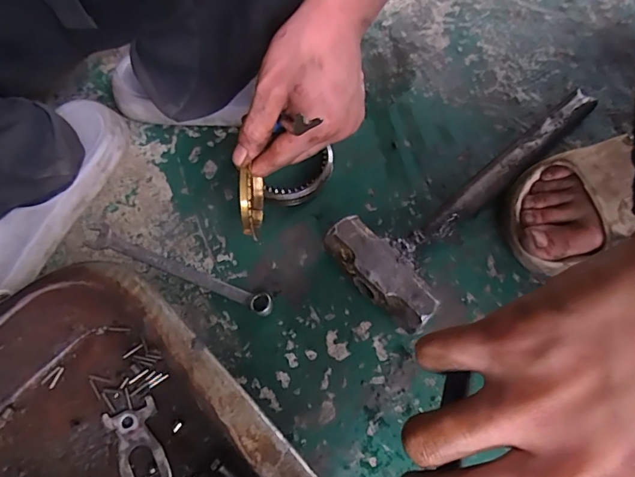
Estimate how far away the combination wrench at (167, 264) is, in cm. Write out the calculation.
Opposite edges: (90, 228), (272, 301)
Physical span across the view ~ 18.4 cm
Apparent span = sqrt((272 - 90)**2 + (301 - 228)**2) = 196 px
Focal length ~ 460 px
Depth = focal length * physical span / apparent span = 460 * 18.4 / 196 = 43.2 cm
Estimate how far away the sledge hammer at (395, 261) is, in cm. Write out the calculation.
Opposite edges: (580, 89), (397, 322)
Physical span across the view ~ 28.2 cm
Apparent span = sqrt((580 - 397)**2 + (322 - 89)**2) = 296 px
Depth = focal length * physical span / apparent span = 460 * 28.2 / 296 = 43.8 cm
